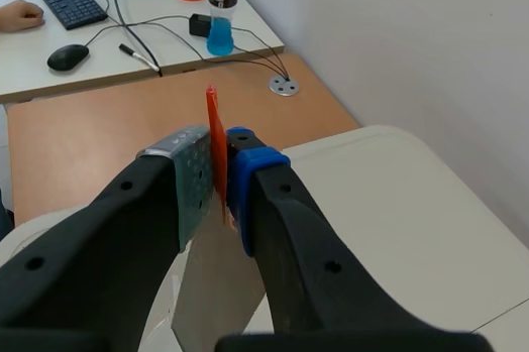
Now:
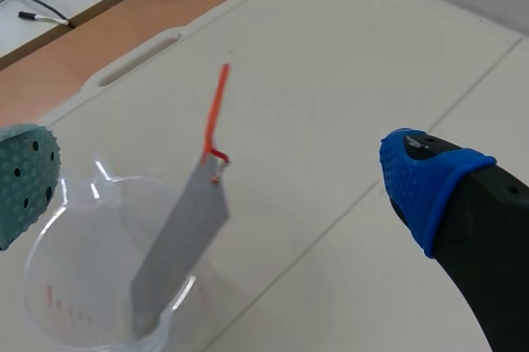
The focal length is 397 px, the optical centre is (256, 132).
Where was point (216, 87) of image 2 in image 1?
hidden
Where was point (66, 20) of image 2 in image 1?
[157, 67]
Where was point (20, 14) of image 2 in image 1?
[121, 46]
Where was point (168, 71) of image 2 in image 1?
hidden
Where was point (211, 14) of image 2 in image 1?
[301, 148]
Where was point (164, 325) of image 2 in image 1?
out of view
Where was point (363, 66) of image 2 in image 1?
[415, 251]
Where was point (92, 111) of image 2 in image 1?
hidden
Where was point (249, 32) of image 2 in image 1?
[329, 179]
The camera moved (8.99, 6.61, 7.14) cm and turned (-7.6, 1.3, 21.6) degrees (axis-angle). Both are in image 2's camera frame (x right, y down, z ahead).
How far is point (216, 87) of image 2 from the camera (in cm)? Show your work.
Match in image 1: hidden, so can't triangulate
Depth by eye ≈ 38.5 cm
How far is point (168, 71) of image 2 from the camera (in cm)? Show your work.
Match in image 1: hidden, so can't triangulate
Depth by eye ≈ 40.5 cm
